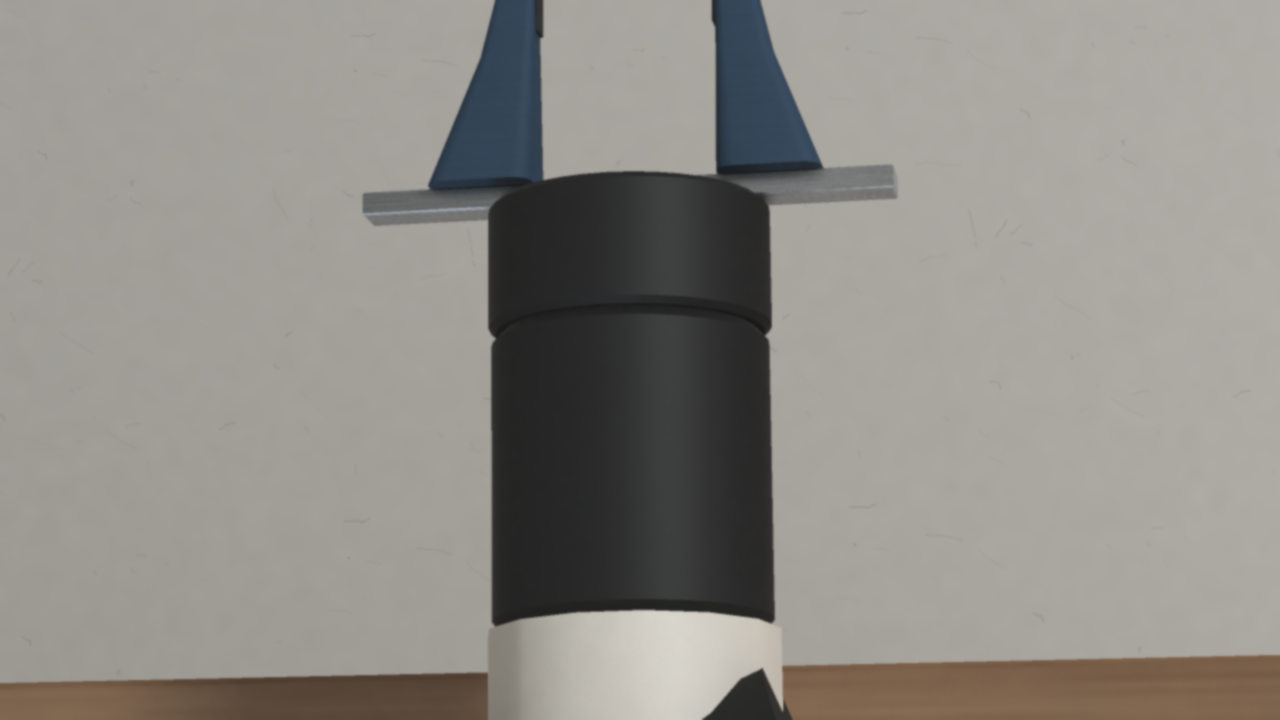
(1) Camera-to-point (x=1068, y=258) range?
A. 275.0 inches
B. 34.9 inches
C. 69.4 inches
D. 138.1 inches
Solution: C
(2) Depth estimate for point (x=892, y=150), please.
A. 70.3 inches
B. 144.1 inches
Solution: A
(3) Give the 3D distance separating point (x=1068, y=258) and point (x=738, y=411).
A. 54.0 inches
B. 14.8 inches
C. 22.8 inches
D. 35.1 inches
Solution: D
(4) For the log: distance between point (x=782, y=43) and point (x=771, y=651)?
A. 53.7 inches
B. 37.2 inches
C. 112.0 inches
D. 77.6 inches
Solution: B
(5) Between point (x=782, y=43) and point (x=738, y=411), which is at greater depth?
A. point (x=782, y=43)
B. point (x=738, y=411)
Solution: A
